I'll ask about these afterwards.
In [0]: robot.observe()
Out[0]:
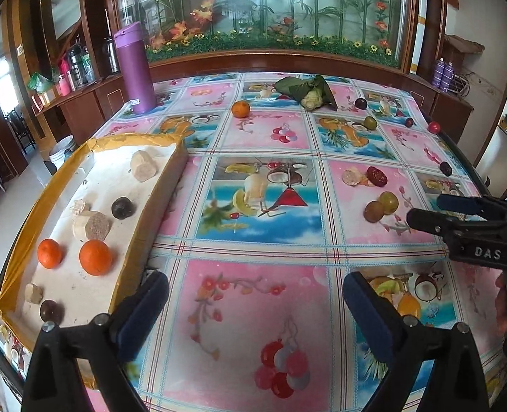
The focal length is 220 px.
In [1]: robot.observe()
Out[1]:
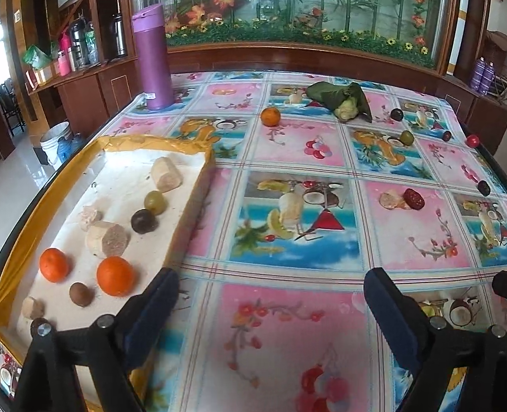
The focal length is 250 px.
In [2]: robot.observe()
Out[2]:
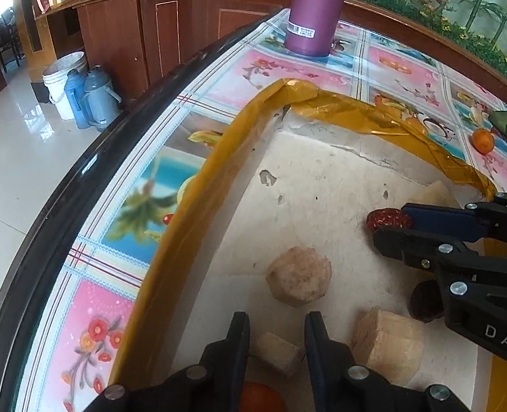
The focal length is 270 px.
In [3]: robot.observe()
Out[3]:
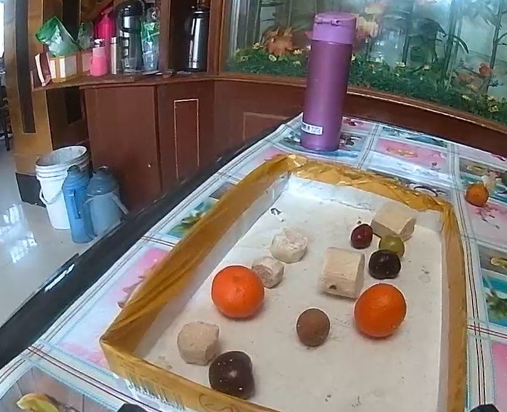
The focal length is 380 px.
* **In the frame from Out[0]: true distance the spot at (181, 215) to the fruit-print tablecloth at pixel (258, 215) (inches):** 3.2
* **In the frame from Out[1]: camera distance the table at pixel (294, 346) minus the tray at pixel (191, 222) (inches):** -2.5
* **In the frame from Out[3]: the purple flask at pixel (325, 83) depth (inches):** 21.2
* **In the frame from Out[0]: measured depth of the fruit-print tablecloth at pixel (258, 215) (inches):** 8.6
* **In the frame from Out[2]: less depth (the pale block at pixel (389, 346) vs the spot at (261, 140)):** pale block at pixel (389, 346)
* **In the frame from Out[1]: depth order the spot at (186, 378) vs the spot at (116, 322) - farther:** spot at (186, 378)
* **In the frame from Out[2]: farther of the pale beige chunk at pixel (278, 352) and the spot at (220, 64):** spot at (220, 64)
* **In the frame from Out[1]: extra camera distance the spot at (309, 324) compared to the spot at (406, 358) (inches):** 4.5
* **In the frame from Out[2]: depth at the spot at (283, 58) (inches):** 11.6
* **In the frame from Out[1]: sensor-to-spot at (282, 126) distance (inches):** 15.1
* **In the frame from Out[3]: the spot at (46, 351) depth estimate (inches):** 8.4
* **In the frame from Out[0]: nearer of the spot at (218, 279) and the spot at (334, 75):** spot at (218, 279)
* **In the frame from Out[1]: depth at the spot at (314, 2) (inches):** 35.6
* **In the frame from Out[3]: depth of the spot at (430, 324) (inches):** 9.5
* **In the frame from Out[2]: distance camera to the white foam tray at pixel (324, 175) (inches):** 7.0
